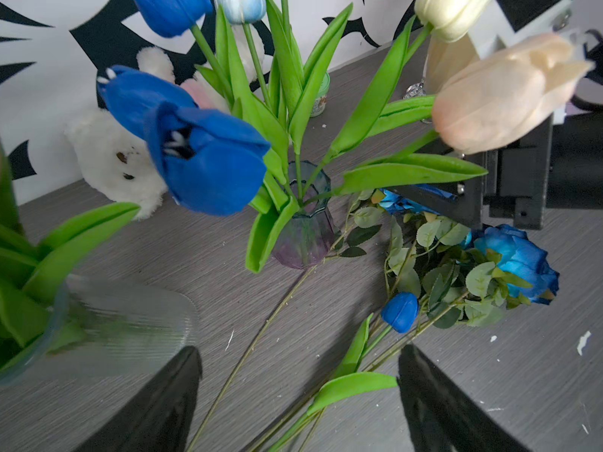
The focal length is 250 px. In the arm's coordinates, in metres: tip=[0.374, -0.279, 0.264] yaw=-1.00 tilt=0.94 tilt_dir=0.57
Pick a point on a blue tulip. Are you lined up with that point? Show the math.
Blue tulip: at (399, 314)
Spot straight below the gripper: (296, 356)
Gap right in the picture: about 0.117 m
Gap up in the picture: about 0.040 m
Picture right, in the arm's axes = (cos(yaw), sin(yaw)) = (cos(-1.00), sin(-1.00)) = (0.540, -0.841)
Picture up, in the arm's axes = (-sin(yaw), cos(yaw)) = (0.841, 0.540)
Move = gap right * picture right + gap up * picture up = 0.117 * (0.540, -0.841) + 0.040 * (0.841, 0.540) = (0.097, -0.077) m
Goal = tip + move = (0.374, -0.279) + (0.097, -0.077) = (0.471, -0.356) m
Distance to move = sqrt(0.097^2 + (-0.077)^2) = 0.124 m
Lined up (within 0.02 m)? 0.124 >= 0.02, so no
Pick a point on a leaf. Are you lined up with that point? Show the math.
Leaf: at (351, 385)
Spot straight below the gripper: (296, 356)
Gap right in the picture: about 0.058 m
Gap up in the picture: about -0.026 m
Picture right, in the arm's axes = (cos(yaw), sin(yaw)) = (cos(-1.00), sin(-1.00)) = (0.540, -0.841)
Picture up, in the arm's axes = (-sin(yaw), cos(yaw)) = (0.841, 0.540)
Move = gap right * picture right + gap up * picture up = 0.058 * (0.540, -0.841) + (-0.026) * (0.841, 0.540) = (0.009, -0.063) m
Goal = tip + move = (0.374, -0.279) + (0.009, -0.063) = (0.383, -0.342) m
Distance to move = sqrt(0.009^2 + (-0.063)^2) = 0.064 m
Lined up (within 0.02 m)? 0.064 >= 0.02, so no
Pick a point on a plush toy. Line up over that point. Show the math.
Plush toy: at (112, 154)
Spot straight below the gripper: (296, 356)
Gap right in the picture: about -0.226 m
Gap up in the picture: about 0.211 m
Picture right, in the arm's axes = (cos(yaw), sin(yaw)) = (cos(-1.00), sin(-1.00)) = (0.540, -0.841)
Picture up, in the arm's axes = (-sin(yaw), cos(yaw)) = (0.841, 0.540)
Move = gap right * picture right + gap up * picture up = -0.226 * (0.540, -0.841) + 0.211 * (0.841, 0.540) = (0.055, 0.304) m
Goal = tip + move = (0.374, -0.279) + (0.055, 0.304) = (0.429, 0.025) m
Distance to move = sqrt(0.055^2 + 0.304^2) = 0.309 m
Already lined up (within 0.02 m)? 0.309 >= 0.02, so no
